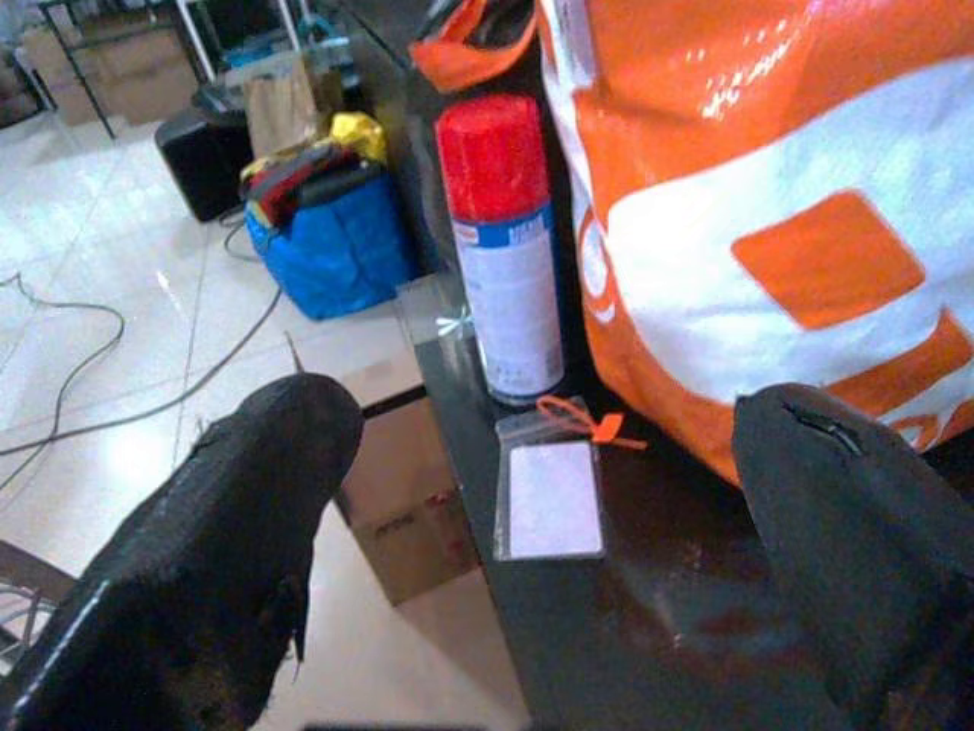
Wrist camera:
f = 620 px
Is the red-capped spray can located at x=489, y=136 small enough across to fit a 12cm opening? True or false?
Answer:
True
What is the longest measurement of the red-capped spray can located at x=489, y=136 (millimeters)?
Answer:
About 199mm
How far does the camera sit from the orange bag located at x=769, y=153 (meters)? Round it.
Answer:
About 0.22m
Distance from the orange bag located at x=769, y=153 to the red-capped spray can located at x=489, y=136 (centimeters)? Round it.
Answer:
About 14cm
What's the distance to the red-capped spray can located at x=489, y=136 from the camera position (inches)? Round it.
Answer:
About 13in
